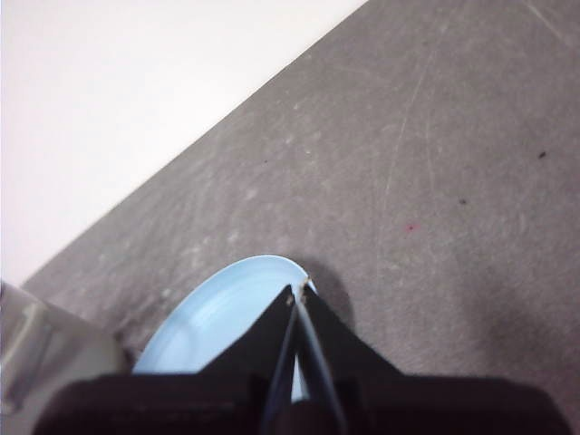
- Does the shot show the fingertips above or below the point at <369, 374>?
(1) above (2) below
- 1
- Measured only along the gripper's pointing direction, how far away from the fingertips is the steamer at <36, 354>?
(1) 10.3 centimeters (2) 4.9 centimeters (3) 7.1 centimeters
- 1
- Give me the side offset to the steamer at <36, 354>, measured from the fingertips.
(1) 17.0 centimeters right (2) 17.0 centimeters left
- 2
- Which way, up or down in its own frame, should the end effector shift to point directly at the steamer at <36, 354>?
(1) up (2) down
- 2
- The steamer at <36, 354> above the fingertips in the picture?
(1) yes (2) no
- 2
